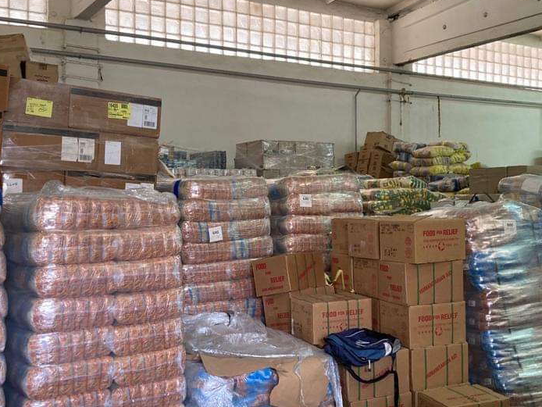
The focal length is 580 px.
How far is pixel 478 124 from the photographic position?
39.6 ft

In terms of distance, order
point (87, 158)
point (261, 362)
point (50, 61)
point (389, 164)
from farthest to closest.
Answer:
point (389, 164) → point (50, 61) → point (87, 158) → point (261, 362)

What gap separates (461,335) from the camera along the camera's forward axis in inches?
160

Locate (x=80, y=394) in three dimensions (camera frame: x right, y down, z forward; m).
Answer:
(-0.96, 0.96, 2.96)

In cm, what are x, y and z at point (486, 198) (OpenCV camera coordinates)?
(260, -6, 691)

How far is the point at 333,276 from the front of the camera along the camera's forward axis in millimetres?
4691

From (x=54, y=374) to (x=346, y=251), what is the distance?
2.38m

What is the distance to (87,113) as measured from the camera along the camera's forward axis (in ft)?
13.5

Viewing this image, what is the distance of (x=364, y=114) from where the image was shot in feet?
34.7

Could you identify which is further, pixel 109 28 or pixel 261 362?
pixel 109 28

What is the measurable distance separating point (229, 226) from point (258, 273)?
1.36ft

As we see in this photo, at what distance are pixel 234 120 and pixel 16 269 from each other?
6394mm

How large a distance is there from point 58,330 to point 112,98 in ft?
6.17

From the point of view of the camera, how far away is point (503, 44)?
12.4m

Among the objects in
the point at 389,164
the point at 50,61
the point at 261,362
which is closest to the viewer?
the point at 261,362

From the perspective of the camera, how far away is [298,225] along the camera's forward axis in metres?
4.78

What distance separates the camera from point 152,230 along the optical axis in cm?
325

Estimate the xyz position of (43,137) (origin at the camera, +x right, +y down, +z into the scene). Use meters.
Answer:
(-1.54, -0.44, 3.97)

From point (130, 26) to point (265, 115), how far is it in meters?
2.47

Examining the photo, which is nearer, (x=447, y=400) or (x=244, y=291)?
(x=447, y=400)

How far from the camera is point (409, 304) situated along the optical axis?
153 inches

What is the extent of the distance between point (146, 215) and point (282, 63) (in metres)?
6.94
